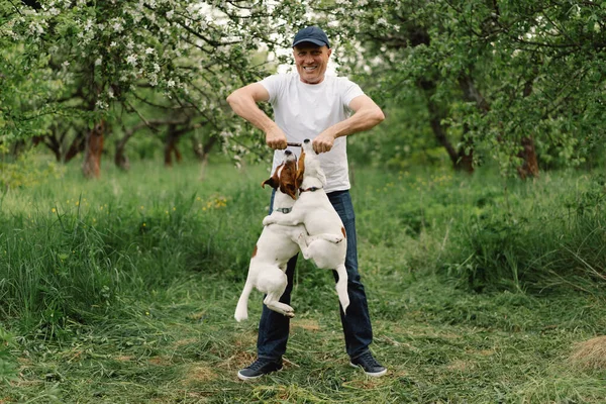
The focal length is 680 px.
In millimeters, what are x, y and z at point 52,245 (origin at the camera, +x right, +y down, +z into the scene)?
(-2079, 364, 5652)

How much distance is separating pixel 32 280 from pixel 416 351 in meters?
2.96

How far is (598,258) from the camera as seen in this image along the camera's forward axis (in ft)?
20.4

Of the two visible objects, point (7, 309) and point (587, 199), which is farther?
point (587, 199)

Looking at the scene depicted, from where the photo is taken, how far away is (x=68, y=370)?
445 cm

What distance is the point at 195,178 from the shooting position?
15.3m

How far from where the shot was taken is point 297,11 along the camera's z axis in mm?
5836

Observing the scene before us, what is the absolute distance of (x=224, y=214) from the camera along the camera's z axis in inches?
332

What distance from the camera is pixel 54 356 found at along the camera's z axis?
464 centimetres

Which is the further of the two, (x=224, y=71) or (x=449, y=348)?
(x=224, y=71)

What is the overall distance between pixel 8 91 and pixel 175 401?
3766mm

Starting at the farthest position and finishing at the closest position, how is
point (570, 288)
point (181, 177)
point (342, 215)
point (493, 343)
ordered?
1. point (181, 177)
2. point (570, 288)
3. point (493, 343)
4. point (342, 215)

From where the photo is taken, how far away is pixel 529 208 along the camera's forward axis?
24.8 ft

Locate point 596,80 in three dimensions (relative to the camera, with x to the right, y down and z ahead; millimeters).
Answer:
(2421, -1004, 5629)

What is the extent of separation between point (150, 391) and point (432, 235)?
15.5ft

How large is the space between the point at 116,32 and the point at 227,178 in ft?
29.5

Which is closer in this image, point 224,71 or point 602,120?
point 602,120

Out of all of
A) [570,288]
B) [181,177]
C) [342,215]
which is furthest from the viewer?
[181,177]

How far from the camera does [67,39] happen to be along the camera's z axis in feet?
17.5

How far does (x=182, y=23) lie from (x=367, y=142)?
11055mm

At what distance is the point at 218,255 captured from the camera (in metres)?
7.08

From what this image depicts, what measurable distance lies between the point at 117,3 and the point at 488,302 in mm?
4174

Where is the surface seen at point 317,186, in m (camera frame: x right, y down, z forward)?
(0.08, -0.09, 3.87)
